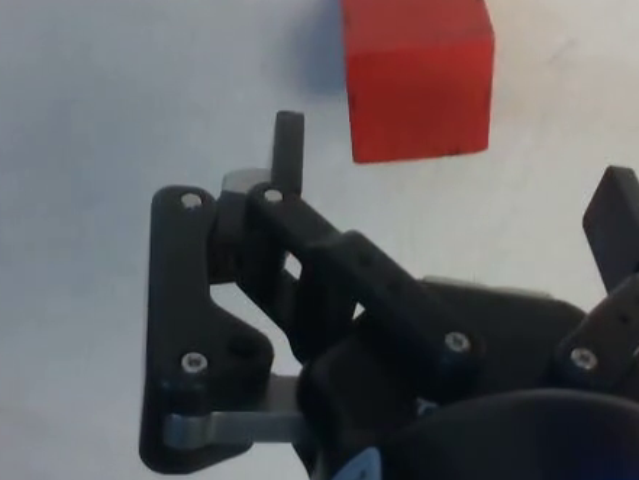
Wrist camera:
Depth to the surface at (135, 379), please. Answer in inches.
19.4
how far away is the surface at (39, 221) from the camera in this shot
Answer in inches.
16.2
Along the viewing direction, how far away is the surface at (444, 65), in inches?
11.7
